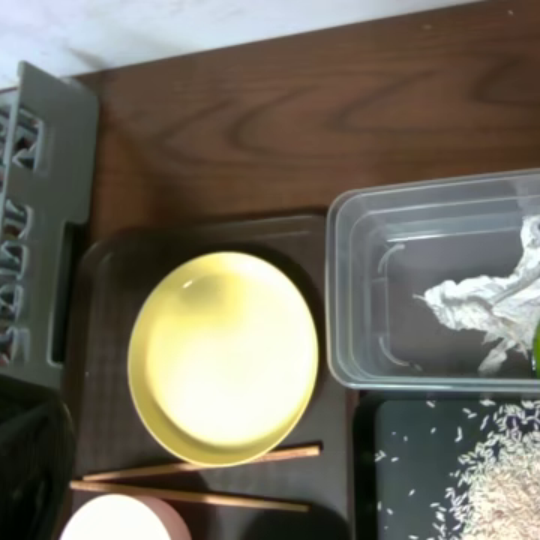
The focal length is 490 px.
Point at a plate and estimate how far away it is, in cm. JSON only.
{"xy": [224, 344], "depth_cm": 44.9}
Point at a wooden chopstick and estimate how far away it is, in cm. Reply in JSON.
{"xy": [216, 500], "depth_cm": 41.8}
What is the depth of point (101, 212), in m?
0.53
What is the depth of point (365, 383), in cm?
30.1
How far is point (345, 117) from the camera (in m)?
0.46
